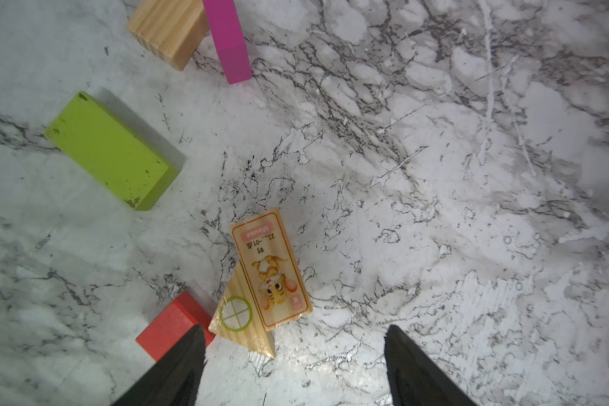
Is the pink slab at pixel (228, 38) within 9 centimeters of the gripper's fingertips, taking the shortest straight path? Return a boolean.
false
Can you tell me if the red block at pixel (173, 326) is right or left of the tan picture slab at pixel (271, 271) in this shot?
left
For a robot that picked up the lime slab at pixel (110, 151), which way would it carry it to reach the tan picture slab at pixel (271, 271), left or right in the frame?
right
